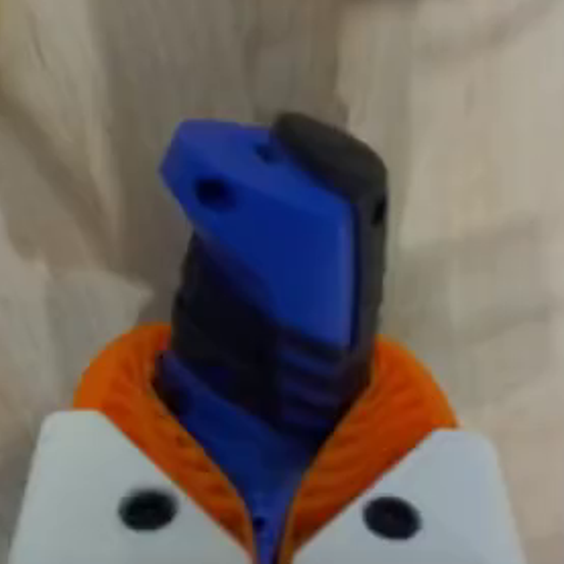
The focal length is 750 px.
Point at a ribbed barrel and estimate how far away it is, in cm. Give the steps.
Position in the image: (267, 224)
Edge pixels: (166, 348), (374, 354)
Size in pixels = sqrt((374 - 166)**2 + (354 - 348)**2) = 208 px
Physical size ~ 4.7 cm
Depth = focal length * physical size / size in pixels = 750 * 4.7 / 208 = 16.9 cm
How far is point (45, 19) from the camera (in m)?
0.175
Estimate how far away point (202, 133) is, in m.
0.165
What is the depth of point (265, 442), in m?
0.167
